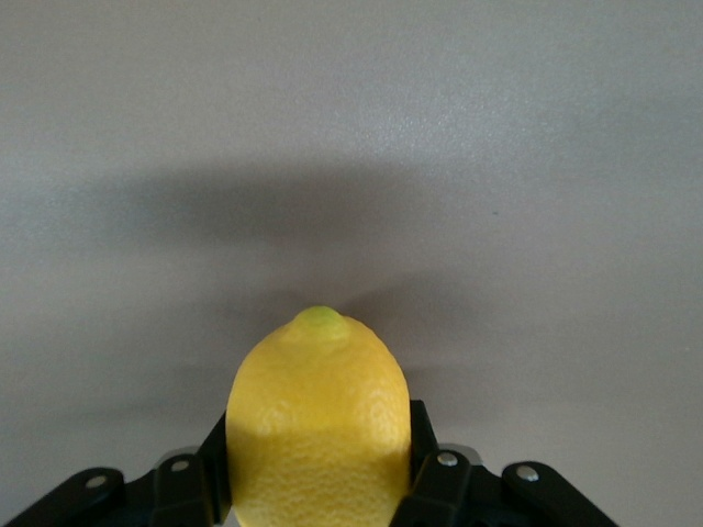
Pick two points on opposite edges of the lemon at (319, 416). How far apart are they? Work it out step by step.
Physical span ≈ 5.6 cm
Opposite edges: (226, 416), (409, 416)
Span in the image = 409 − 226 = 183 px
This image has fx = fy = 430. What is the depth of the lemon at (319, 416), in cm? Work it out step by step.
Depth = focal length × physical span / span in the image = 430 × 5.6 / 183 = 13.2 cm
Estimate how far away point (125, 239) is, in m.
0.163
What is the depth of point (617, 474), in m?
0.184
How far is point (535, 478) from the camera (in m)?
0.102
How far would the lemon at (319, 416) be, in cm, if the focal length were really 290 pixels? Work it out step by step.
Depth = focal length × physical span / span in the image = 290 × 5.6 / 183 = 8.9 cm
